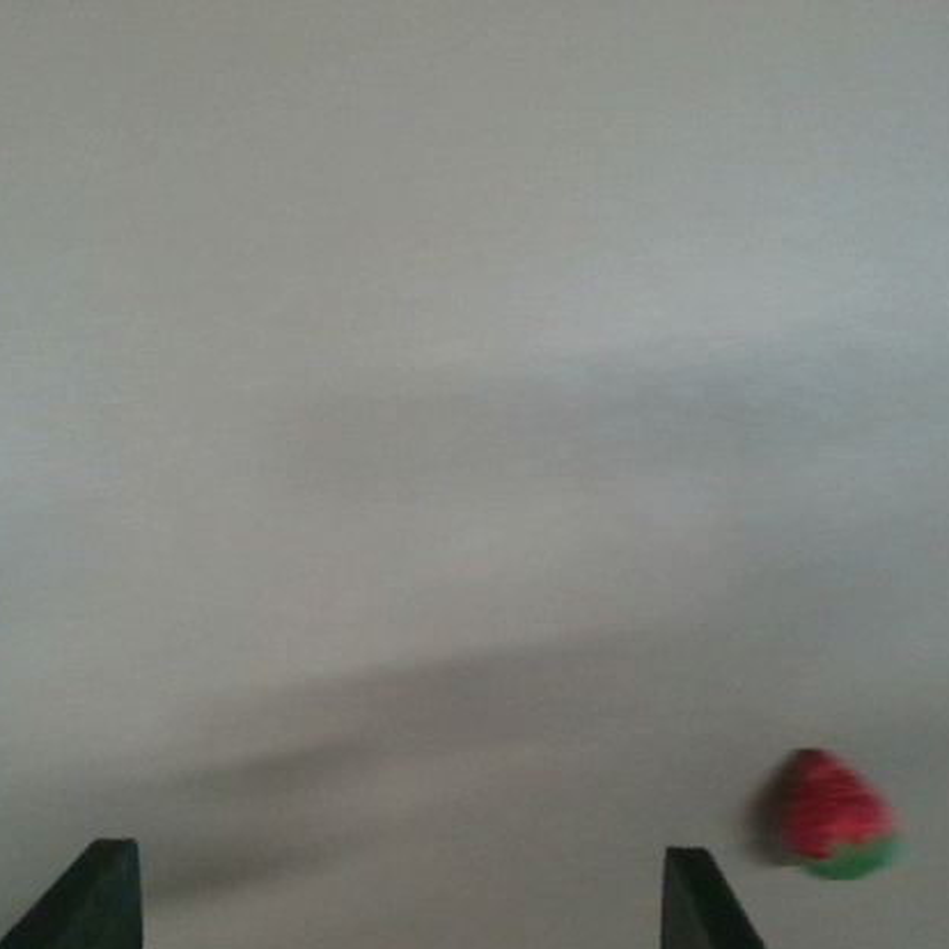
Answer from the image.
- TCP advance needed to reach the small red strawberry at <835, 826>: 8.9 centimeters
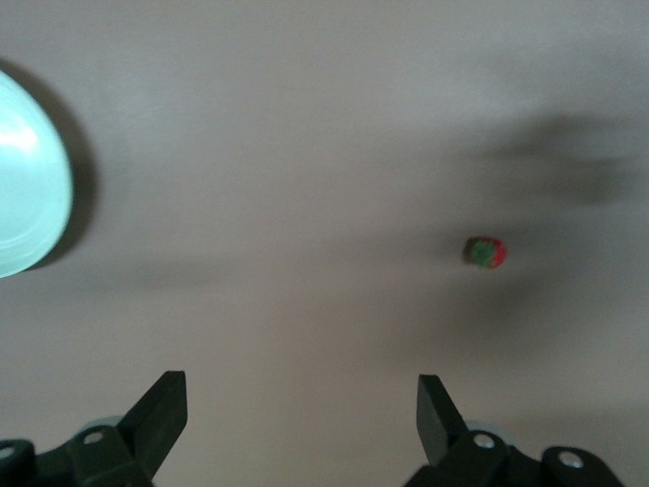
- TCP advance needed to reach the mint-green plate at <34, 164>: 19.5 centimeters
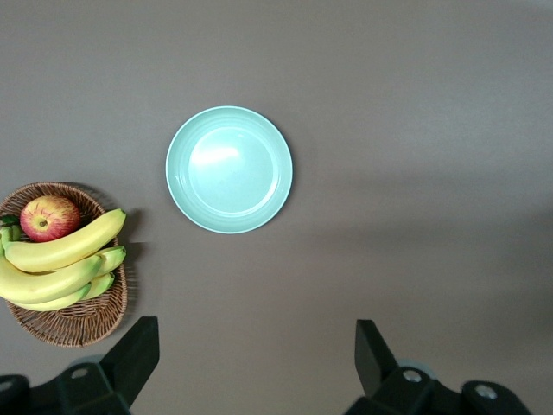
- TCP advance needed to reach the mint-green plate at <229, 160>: 38.6 centimeters
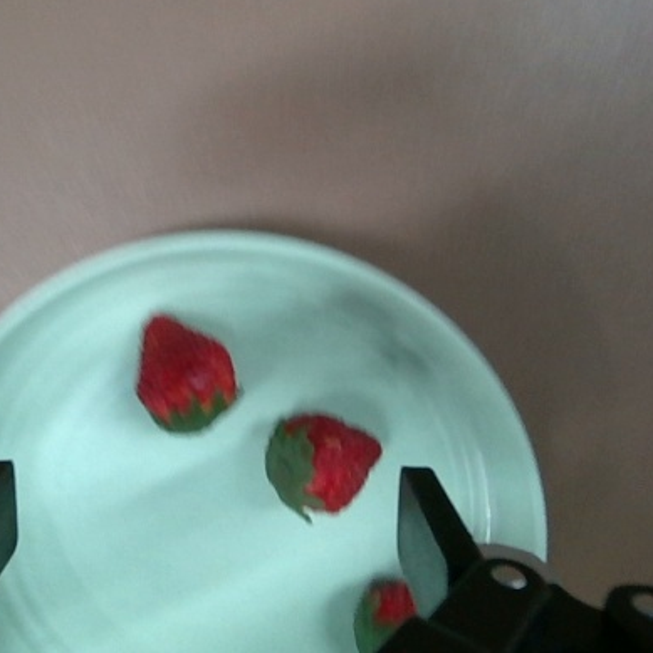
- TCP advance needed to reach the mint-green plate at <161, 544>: 5.6 centimeters
